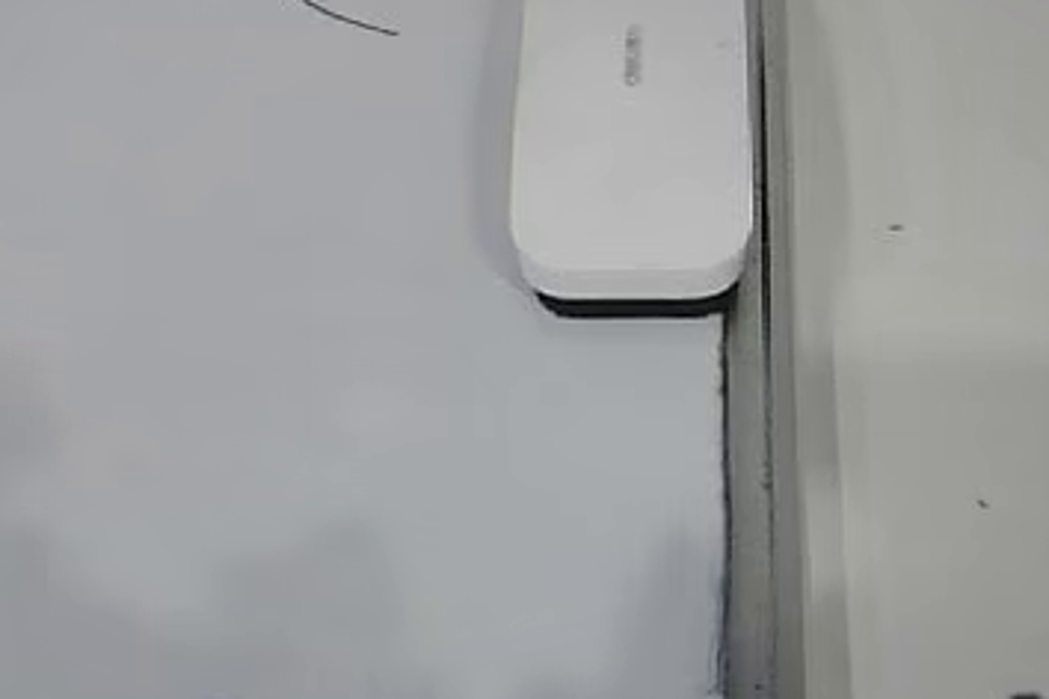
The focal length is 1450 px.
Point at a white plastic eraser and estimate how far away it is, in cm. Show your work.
Pixel: (629, 176)
Opposite edges: (517, 125), (751, 125)
Size in the image = 751 - 517 = 234 px
Actual size ≈ 6.4 cm
Depth = focal length * actual size / size in the image = 1450 * 6.4 / 234 = 39.7 cm
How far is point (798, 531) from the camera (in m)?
0.342
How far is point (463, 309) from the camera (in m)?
0.381
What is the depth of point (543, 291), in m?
0.374
